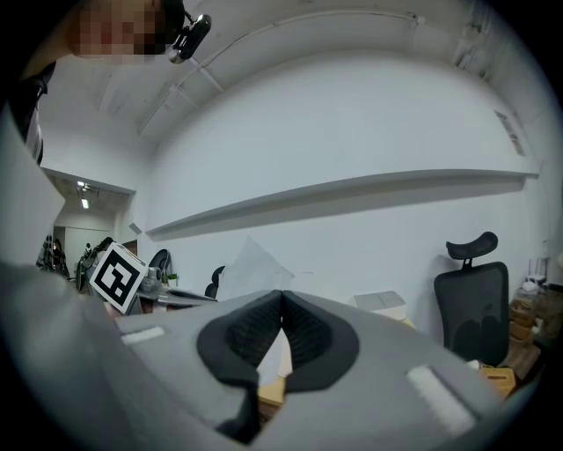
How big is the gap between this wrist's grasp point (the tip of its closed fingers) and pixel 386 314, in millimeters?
733

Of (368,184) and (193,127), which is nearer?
(368,184)

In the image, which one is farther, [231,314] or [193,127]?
[193,127]

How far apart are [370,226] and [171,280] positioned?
1.981 meters

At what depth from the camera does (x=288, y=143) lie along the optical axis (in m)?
0.786

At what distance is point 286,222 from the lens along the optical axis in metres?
0.898

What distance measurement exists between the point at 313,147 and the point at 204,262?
4.249 ft

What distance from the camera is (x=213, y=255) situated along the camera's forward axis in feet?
3.573

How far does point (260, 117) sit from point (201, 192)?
2.608ft

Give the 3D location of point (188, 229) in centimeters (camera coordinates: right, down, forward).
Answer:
(-99.1, 4.9, 124.5)

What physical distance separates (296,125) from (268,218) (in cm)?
68.3

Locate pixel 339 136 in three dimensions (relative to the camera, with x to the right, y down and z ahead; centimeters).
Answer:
(34.8, -52.9, 67.9)

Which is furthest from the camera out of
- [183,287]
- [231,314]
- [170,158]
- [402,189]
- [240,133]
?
[170,158]

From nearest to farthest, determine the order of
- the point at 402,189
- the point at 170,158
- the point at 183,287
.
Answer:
1. the point at 402,189
2. the point at 183,287
3. the point at 170,158

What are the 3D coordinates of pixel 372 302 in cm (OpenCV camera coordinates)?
(48.4, 41.5, 57.2)

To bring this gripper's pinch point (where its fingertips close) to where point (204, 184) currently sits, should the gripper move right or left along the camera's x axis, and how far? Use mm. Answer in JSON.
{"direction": "left", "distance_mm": 650}

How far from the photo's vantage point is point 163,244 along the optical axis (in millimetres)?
1436

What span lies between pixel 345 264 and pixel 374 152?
676 mm

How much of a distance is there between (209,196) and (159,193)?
3.649 feet

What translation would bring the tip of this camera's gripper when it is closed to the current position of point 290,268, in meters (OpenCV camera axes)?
(0.065, 0.235, 0.752)

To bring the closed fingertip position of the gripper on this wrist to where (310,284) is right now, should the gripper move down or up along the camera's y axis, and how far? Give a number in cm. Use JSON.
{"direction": "down", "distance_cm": 33.4}

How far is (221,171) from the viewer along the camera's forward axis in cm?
95.6

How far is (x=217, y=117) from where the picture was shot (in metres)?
1.109

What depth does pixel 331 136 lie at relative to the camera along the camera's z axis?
697mm

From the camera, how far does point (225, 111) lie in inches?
42.58

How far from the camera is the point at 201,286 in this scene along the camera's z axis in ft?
3.672

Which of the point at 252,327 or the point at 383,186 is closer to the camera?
the point at 252,327
